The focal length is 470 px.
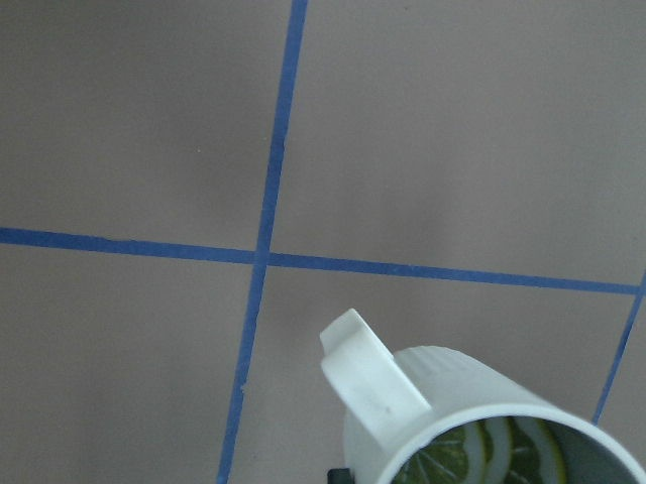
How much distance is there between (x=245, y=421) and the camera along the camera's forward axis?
362 millimetres

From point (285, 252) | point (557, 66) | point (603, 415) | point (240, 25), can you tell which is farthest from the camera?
point (603, 415)

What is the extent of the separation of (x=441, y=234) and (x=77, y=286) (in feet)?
0.87

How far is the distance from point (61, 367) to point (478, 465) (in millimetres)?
265

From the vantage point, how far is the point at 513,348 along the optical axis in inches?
17.02

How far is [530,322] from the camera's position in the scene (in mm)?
431

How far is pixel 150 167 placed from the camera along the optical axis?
29.2 centimetres

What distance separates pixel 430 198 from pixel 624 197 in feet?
0.67

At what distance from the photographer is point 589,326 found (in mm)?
458

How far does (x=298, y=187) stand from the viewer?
1.070 feet

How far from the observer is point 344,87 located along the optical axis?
1.043 feet

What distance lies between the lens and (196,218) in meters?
0.31

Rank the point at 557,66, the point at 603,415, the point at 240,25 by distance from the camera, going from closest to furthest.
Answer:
1. the point at 240,25
2. the point at 557,66
3. the point at 603,415

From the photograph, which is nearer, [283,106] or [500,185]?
[283,106]

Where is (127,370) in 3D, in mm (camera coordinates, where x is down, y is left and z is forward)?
(86, 134, 321)

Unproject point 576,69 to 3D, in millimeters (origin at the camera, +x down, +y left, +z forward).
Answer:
(-140, -202, 374)

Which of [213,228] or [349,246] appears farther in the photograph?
[349,246]

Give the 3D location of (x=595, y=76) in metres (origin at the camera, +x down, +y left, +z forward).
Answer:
(-0.138, -0.221, 0.381)

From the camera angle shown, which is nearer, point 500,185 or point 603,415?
point 500,185

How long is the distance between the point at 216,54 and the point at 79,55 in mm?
77

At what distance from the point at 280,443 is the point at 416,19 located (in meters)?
0.33

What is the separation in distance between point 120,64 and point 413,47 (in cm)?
19.1

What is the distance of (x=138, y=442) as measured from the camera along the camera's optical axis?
0.34m
